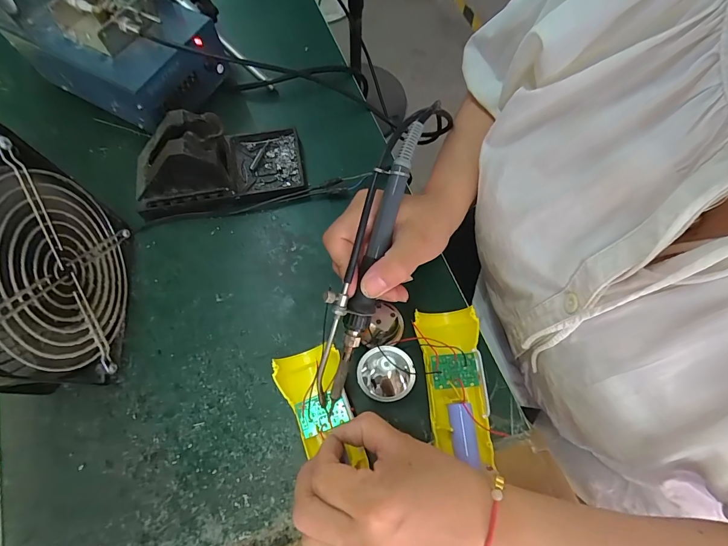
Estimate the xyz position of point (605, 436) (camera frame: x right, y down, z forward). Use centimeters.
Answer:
(16.3, 11.1, 24.6)

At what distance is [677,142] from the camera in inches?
6.79

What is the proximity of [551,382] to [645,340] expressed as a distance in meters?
0.091

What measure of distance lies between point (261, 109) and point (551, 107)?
301 millimetres

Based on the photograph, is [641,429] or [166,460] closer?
[641,429]

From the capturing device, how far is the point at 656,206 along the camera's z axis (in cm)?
19.2

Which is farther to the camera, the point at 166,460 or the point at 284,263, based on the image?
the point at 284,263

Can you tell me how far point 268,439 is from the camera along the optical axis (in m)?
0.285

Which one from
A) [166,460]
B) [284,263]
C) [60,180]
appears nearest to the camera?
[60,180]

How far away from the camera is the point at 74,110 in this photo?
35.5cm

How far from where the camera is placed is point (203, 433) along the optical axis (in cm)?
28.4

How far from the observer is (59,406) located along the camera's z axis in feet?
0.931

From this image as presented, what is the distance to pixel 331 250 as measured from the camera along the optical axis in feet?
0.824

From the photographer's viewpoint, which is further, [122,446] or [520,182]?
[122,446]

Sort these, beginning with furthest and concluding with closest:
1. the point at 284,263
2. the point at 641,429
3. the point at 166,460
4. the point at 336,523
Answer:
the point at 284,263, the point at 166,460, the point at 641,429, the point at 336,523

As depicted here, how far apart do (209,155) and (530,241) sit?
26.2 cm

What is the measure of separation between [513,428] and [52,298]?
341 millimetres

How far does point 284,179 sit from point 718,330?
0.332m

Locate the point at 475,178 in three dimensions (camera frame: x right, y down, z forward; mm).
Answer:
(90, -76, 295)

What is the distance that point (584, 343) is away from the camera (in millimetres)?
231

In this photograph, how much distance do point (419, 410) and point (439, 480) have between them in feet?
0.279

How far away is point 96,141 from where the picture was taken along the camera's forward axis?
1.159 ft

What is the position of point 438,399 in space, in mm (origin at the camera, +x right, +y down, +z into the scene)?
(57, 96, 277)
